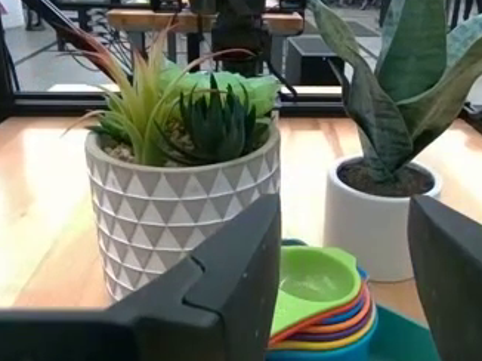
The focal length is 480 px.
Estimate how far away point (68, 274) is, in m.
0.37
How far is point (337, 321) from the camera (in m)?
0.24
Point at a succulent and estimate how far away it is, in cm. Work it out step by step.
Location: (221, 132)
Edges: (168, 155), (249, 101)
Span in pixels = sqrt((249 - 168)^2 + (155 - 101)^2) = 97 px
Real span ≈ 5.8 cm
Distance from the camera = focal length * real span / span in pixels = 480 * 5.8 / 97 = 28.7 cm
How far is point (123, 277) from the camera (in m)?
0.31
